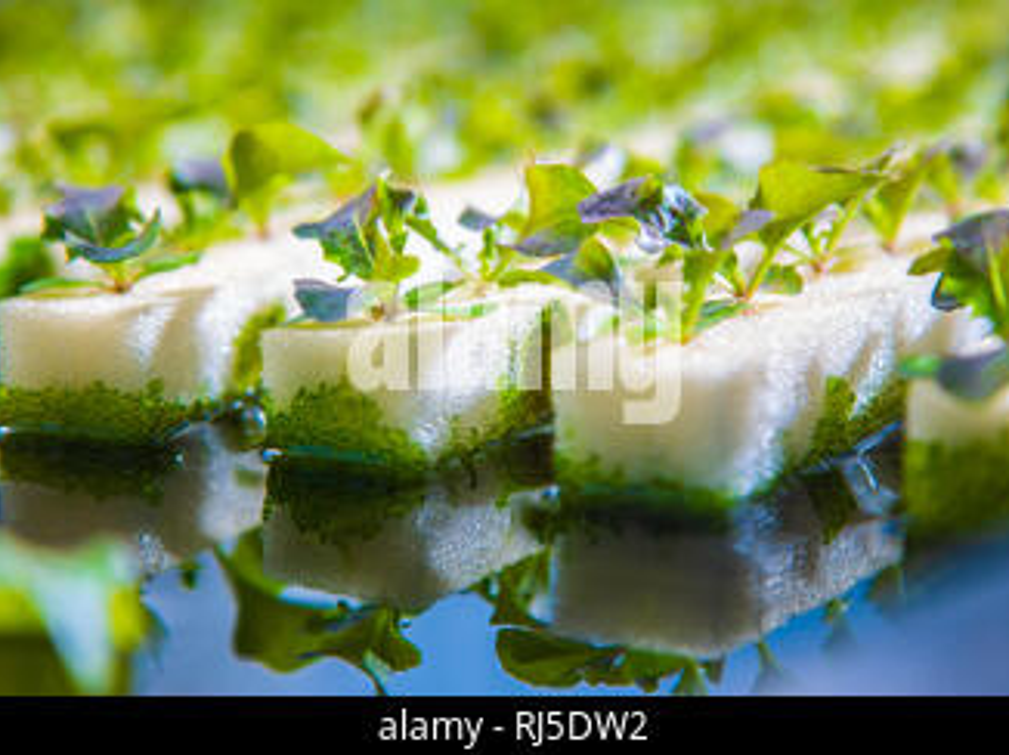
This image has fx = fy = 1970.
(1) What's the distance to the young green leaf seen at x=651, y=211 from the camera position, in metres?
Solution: It's 0.258 metres away.
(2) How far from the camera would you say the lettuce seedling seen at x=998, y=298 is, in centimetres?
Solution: Somewhere near 23.8 centimetres.
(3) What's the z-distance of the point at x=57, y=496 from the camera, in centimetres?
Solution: Somewhere near 25.6 centimetres.
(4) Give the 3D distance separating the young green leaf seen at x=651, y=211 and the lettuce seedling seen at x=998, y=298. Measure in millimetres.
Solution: Roughly 47 millimetres in a straight line.
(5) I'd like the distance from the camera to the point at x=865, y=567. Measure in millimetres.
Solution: 227 millimetres or so.
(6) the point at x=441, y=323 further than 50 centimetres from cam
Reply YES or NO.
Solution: NO
